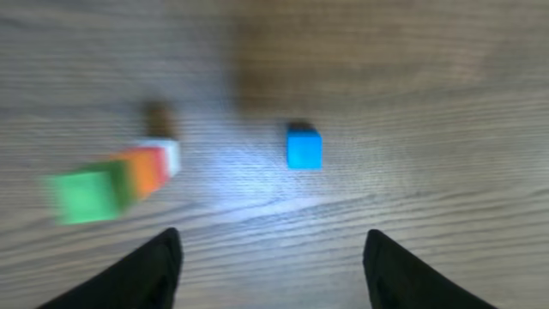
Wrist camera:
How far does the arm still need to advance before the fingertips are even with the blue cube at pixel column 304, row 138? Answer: Close to 0.134 m.
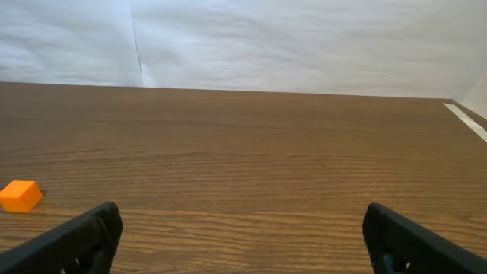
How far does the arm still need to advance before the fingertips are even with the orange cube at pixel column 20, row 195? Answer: Close to 0.116 m.
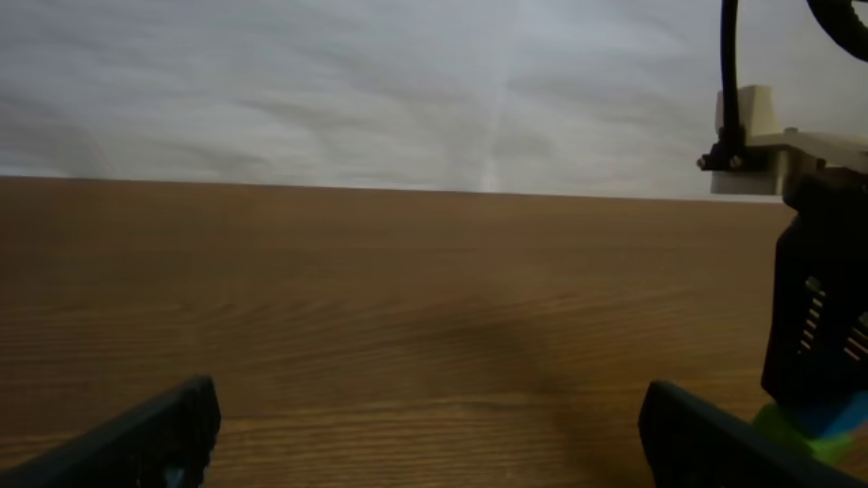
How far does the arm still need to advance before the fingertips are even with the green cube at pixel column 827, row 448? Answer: Close to 0.079 m.
